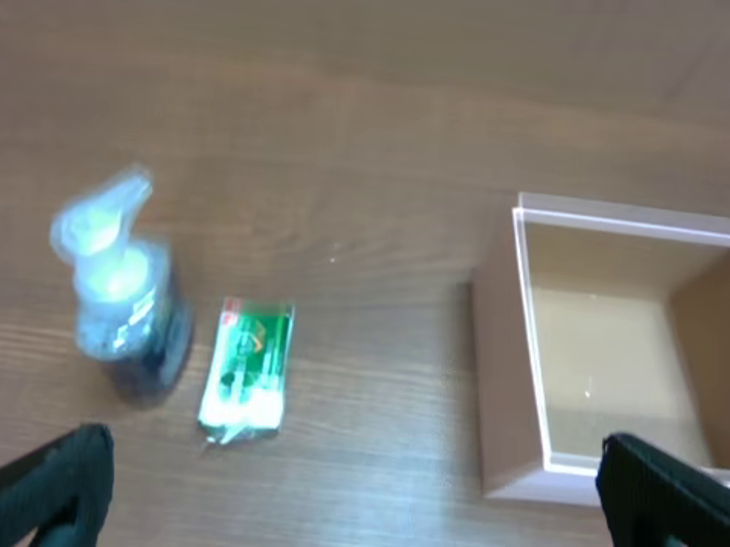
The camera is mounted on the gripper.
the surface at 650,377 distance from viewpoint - 41.9 cm
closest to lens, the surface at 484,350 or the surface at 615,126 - The surface at 484,350
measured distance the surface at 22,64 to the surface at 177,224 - 29.2 cm
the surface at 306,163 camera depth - 50.5 cm
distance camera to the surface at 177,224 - 44.7 cm
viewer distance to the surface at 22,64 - 53.6 cm
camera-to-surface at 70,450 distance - 8.1 cm
